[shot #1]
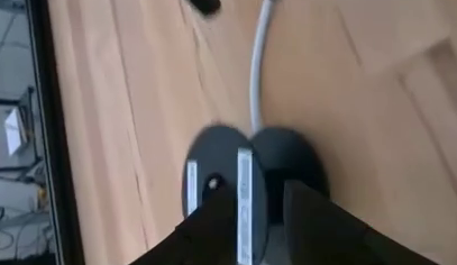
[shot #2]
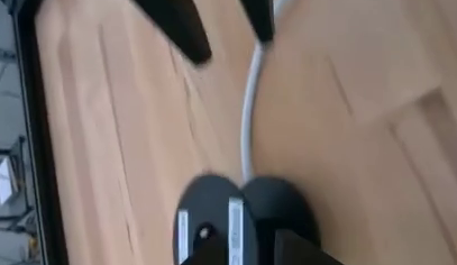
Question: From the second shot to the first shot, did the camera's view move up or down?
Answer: Down.

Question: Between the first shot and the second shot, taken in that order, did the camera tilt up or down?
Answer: Up.

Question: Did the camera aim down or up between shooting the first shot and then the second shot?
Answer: Up.

